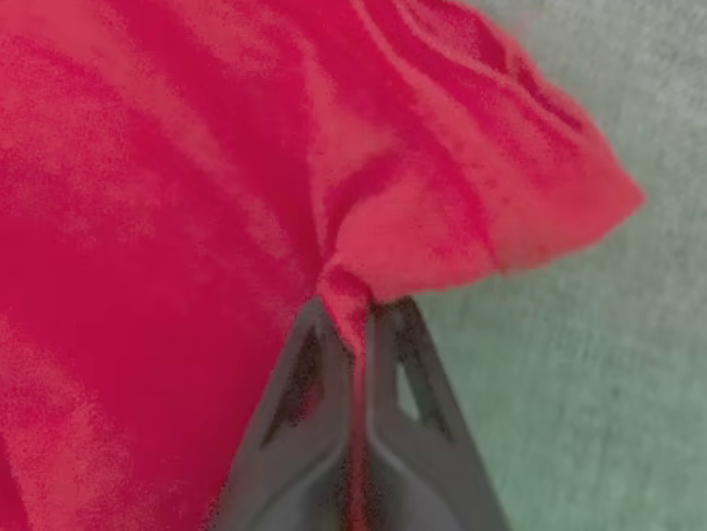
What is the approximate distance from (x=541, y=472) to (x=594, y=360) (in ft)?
0.06

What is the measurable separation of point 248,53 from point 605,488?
8.6 cm

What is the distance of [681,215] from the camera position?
0.13m

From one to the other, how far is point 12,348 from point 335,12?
6.9cm

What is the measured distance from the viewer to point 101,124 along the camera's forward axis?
0.404 ft

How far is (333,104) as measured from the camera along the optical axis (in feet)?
0.40

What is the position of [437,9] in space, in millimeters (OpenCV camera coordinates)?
(13, -41, 128)

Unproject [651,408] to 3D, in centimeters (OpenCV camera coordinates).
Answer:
(4.6, 2.2, 13.1)

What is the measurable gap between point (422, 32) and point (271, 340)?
52mm

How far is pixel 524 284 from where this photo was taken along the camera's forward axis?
12.8 centimetres

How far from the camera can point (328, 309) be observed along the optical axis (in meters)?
0.11

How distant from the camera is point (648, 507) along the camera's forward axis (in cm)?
13.0

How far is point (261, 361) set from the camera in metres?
0.12

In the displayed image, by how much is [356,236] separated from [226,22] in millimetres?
41

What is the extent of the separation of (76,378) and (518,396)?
0.07 metres

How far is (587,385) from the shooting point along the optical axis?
12.9 centimetres

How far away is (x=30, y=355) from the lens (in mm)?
118

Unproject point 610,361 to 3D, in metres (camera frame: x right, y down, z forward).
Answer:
(0.040, 0.015, 0.130)
